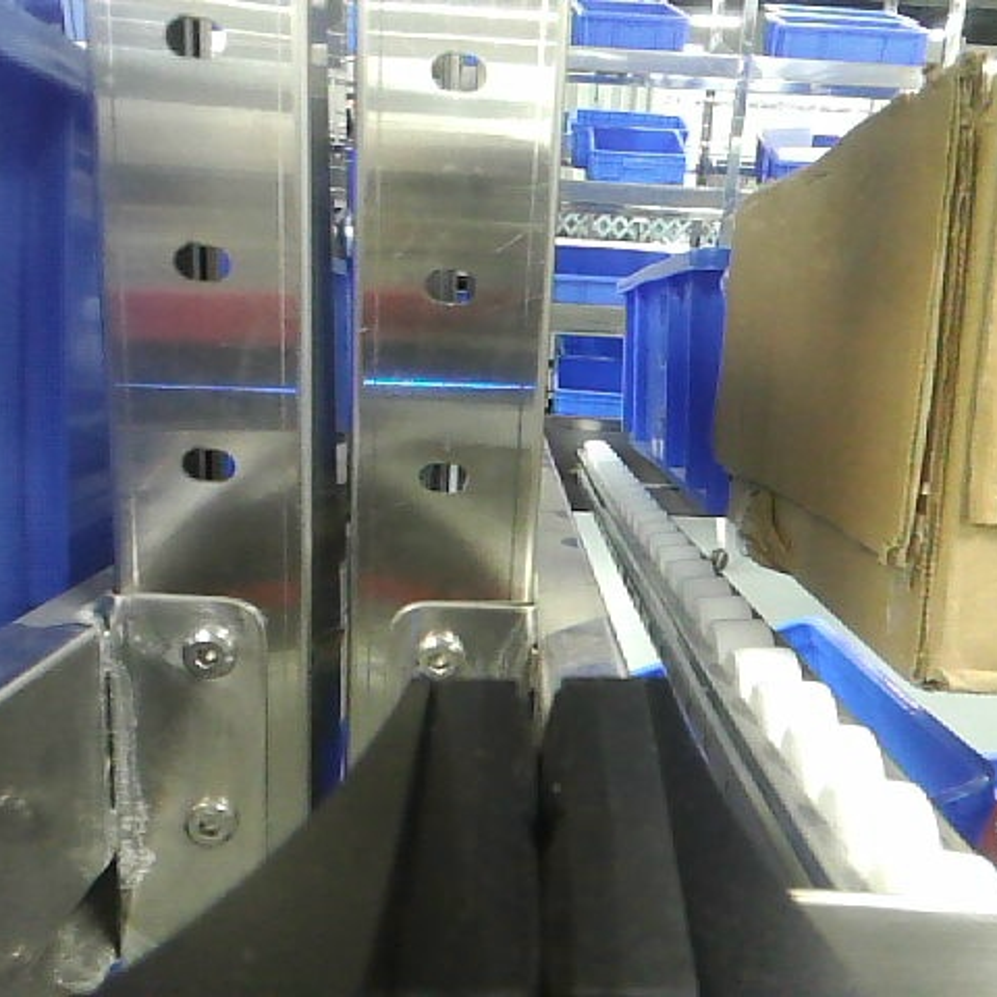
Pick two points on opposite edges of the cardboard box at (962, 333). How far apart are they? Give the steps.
True size ≈ 17.9 cm
Edge pixels: (962, 63), (962, 688)
Size in pixels = 688 - 63 = 625 px
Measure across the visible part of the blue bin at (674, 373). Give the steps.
True size ≈ 16.4 cm
Edge pixels: (674, 256), (674, 476)
Size in pixels = 476 - 256 = 220 px
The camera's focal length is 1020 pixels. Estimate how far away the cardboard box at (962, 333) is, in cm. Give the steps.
Distance from the camera = focal length × true size / size in pixels = 1020 × 17.9 / 625 = 29.2 cm
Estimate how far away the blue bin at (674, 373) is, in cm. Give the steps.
Distance from the camera = focal length × true size / size in pixels = 1020 × 16.4 / 220 = 76.0 cm
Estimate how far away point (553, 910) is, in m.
0.08
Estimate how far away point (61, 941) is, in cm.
25.7
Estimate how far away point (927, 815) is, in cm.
30.8
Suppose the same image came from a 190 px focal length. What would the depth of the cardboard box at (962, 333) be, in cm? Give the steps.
Distance from the camera = focal length × true size / size in pixels = 190 × 17.9 / 625 = 5.4 cm
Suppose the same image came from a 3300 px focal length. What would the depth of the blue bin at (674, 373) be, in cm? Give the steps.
Distance from the camera = focal length × true size / size in pixels = 3300 × 16.4 / 220 = 246.0 cm
